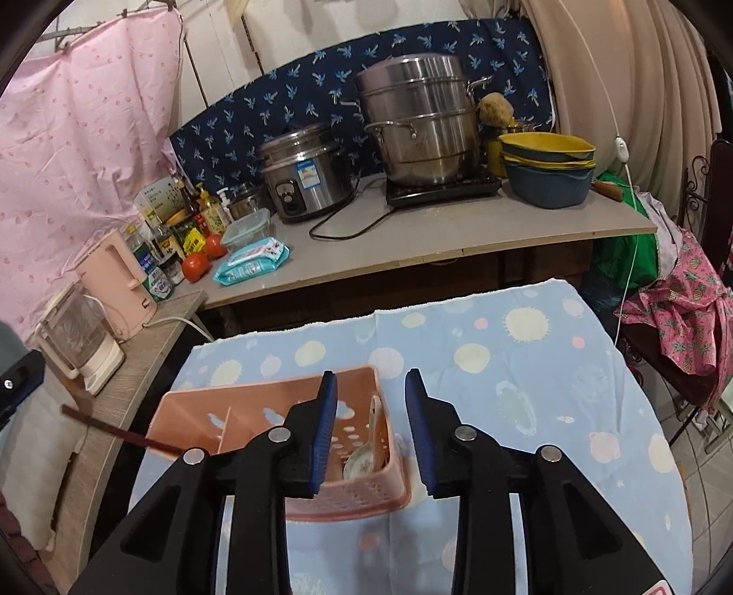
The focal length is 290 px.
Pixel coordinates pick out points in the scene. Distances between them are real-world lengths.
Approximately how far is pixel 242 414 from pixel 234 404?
0.045ft

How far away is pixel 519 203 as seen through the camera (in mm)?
570

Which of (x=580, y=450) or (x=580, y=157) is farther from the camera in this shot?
(x=580, y=157)

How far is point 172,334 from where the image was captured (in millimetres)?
482

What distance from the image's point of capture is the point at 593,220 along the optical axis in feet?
1.469

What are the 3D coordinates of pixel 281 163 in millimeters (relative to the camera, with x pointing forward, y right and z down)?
(694, -230, -363)

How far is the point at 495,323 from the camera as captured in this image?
356 millimetres

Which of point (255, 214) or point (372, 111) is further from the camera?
point (255, 214)

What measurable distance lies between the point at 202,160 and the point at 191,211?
0.836 feet

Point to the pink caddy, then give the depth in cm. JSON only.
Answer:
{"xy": [276, 406], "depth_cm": 20.0}

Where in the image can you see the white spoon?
[364, 453]

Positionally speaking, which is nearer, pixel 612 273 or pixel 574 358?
pixel 574 358

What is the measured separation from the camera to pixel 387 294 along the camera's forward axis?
668mm

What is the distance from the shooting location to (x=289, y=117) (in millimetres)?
847

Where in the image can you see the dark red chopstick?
[118,433]

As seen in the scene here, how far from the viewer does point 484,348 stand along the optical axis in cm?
33.1

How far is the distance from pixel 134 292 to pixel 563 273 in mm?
1079

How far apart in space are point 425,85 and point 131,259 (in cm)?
75.8

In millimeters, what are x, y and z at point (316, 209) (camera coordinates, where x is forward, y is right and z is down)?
(770, -140, -247)

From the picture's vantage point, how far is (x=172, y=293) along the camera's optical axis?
0.727m
